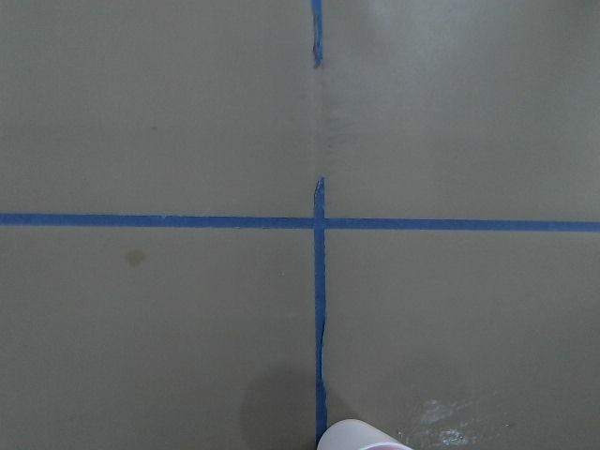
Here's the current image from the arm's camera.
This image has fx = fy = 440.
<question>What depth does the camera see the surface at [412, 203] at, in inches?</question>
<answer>Depth: 16.0 inches.</answer>
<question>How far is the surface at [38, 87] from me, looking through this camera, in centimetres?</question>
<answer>Its depth is about 36.1 centimetres.</answer>
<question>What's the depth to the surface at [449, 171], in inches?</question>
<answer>16.4 inches.</answer>
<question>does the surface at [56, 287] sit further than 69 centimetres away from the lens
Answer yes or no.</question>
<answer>No.</answer>
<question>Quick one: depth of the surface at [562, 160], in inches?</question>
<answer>About 17.3 inches.</answer>
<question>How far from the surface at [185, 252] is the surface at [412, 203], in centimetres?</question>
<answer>The distance is about 20.9 centimetres.</answer>
